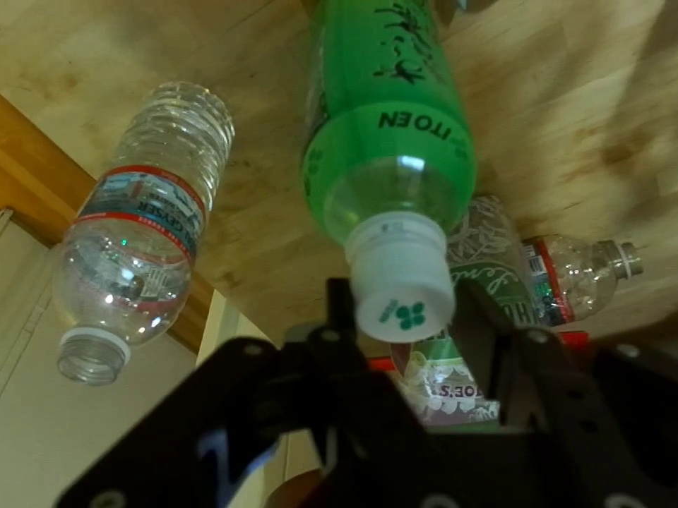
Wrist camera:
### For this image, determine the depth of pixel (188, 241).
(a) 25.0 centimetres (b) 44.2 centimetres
a

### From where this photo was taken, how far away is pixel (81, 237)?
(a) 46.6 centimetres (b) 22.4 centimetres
b

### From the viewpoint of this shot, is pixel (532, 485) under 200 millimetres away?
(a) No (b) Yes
b

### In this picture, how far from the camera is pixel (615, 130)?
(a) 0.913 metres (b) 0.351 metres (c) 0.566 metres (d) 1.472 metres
b

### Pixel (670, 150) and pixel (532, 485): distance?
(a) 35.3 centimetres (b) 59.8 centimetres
a

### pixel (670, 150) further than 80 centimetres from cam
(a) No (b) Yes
a

